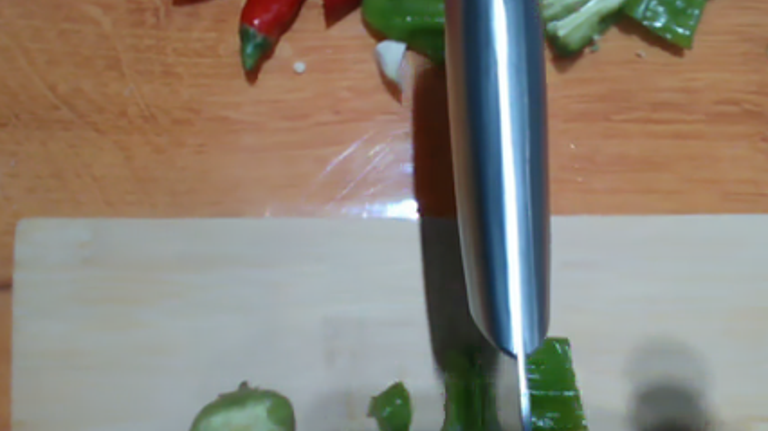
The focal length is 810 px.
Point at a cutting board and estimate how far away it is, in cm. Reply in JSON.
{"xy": [145, 325], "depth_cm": 29.4}
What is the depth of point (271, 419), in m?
0.292
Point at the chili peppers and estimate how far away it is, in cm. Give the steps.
Pixel: (242, 421)
Edges: (189, 430), (293, 414)
Apparent span = √((293 − 189)² + (430 − 414)²) = 105 px
Real span ≈ 3.7 cm
Depth = focal length × real span ÷ apparent span = 810 × 3.7 ÷ 105 = 28.5 cm
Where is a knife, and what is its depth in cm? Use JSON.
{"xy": [498, 145], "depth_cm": 18.5}
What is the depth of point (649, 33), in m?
0.316
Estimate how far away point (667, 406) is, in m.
0.293
